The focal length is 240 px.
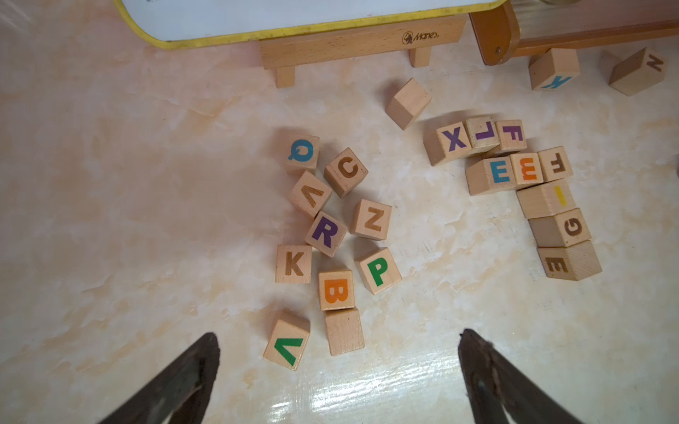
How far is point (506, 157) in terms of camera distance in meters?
0.235

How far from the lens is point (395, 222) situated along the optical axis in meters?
0.246

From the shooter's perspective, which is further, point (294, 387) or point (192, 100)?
point (192, 100)

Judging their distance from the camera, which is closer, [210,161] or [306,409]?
[306,409]

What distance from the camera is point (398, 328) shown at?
0.230 metres

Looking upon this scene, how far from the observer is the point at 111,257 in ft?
0.716

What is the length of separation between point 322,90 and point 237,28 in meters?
0.094

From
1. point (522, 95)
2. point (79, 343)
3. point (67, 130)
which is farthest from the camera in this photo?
point (522, 95)

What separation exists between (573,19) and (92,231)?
23.29 inches

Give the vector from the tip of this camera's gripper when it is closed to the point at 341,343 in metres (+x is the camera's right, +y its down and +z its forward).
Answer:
(0.005, 0.054, 0.100)

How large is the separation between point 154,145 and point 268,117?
0.380 ft

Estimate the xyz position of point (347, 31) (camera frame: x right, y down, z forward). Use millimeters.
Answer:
(10, -142, 204)

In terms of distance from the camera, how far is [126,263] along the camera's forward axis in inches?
8.60

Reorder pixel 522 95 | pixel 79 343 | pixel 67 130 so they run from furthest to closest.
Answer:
pixel 522 95, pixel 67 130, pixel 79 343

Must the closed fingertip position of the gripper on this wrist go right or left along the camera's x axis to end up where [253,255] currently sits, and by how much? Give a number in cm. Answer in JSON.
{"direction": "left", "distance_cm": 7.9}

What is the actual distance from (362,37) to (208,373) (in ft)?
0.791

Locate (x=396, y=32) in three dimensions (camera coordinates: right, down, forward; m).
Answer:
(0.054, -0.146, 0.211)

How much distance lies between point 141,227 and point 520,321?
0.382m

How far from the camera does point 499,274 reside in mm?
246

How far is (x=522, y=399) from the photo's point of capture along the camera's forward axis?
0.063 meters

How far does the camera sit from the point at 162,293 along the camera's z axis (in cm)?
21.7

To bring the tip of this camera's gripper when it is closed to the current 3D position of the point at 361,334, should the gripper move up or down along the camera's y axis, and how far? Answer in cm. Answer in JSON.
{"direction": "down", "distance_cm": 4.9}

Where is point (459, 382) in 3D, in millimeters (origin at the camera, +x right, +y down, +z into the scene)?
(118, 156, 226)

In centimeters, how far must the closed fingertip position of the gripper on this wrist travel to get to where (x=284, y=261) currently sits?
11.5

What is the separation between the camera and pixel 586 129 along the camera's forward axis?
0.282 metres

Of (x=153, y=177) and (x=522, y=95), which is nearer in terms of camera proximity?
(x=153, y=177)

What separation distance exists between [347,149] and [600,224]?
296 mm
